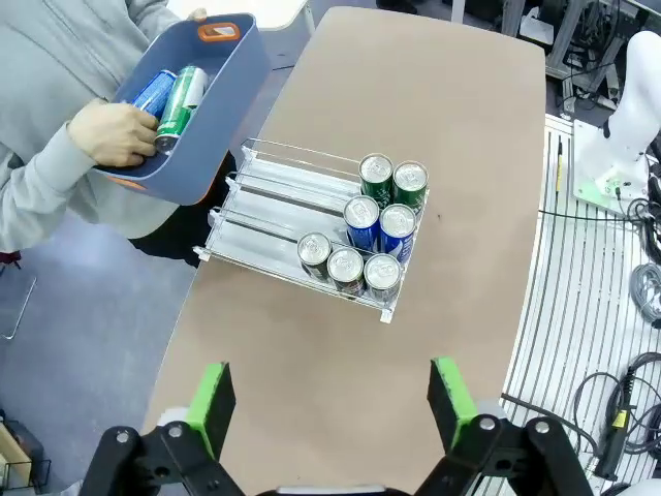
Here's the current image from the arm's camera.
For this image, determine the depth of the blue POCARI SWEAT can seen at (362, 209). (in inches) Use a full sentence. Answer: Measured from the camera, the blue POCARI SWEAT can seen at (362, 209) is 20.8 inches away.
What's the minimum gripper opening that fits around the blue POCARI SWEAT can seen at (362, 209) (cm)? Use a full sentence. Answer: Edge to edge, the blue POCARI SWEAT can seen at (362, 209) spans 4.4 centimeters.
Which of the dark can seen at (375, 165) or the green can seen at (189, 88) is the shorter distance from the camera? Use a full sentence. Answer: Of the dark can seen at (375, 165) and the green can seen at (189, 88), nearest the camera position is the green can.
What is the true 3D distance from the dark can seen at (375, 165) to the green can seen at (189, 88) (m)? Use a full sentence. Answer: Measured point to point, the dark can seen at (375, 165) and the green can seen at (189, 88) are 0.300 meters apart.
